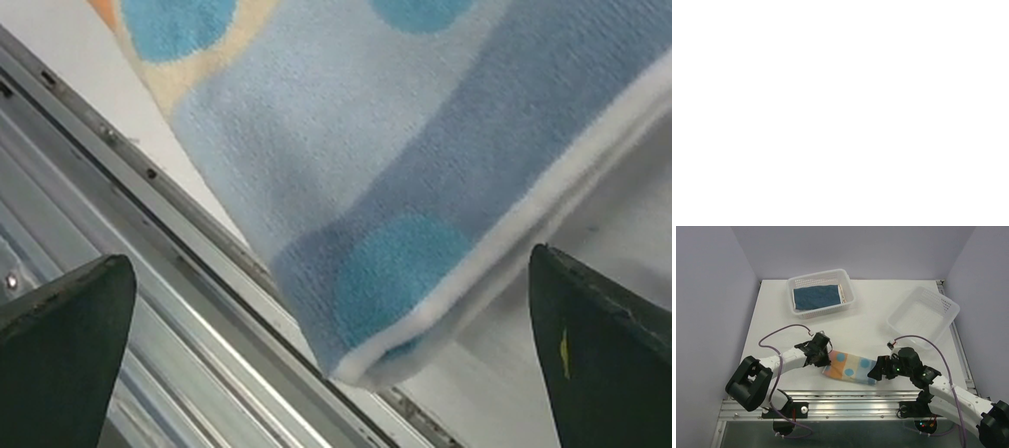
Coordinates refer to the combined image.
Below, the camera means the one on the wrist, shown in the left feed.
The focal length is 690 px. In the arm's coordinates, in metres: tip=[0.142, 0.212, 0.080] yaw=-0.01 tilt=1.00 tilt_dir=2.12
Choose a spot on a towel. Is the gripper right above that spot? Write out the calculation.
Towel: pixel (402, 52)
Where the gripper would land: (441, 238)
Offset right in the picture ~ -0.015 m
Offset up in the picture ~ 0.051 m
Picture right, in the arm's axes = (cos(yaw), sin(yaw)) = (cos(-0.01), sin(-0.01)) = (1.000, -0.010)
Picture up, in the arm's axes = (-sin(yaw), cos(yaw)) = (0.010, 1.000)
Move = offset right * picture right + offset up * picture up = -0.015 * (1.000, -0.010) + 0.051 * (0.010, 1.000) = (-0.014, 0.051) m
Goal = tip + move = (0.142, 0.212) + (-0.014, 0.051) = (0.128, 0.263) m
Length of the move = sqrt((-0.014)**2 + 0.051**2) = 0.053 m
Lined up (within 0.02 m)? 0.053 >= 0.02, so no
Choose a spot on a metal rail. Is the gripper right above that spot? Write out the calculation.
Metal rail: pixel (144, 331)
Where the gripper would land: (441, 238)
Offset right in the picture ~ -0.159 m
Offset up in the picture ~ -0.058 m
Picture right, in the arm's axes = (cos(yaw), sin(yaw)) = (cos(-0.01), sin(-0.01)) = (1.000, -0.010)
Picture up, in the arm's axes = (-sin(yaw), cos(yaw)) = (0.010, 1.000)
Move = offset right * picture right + offset up * picture up = -0.159 * (1.000, -0.010) + (-0.058) * (0.010, 1.000) = (-0.160, -0.056) m
Goal = tip + move = (0.142, 0.212) + (-0.160, -0.056) = (-0.018, 0.156) m
Length of the move = sqrt((-0.160)**2 + (-0.056)**2) = 0.170 m
Lined up (within 0.02 m)? 0.170 >= 0.02, so no
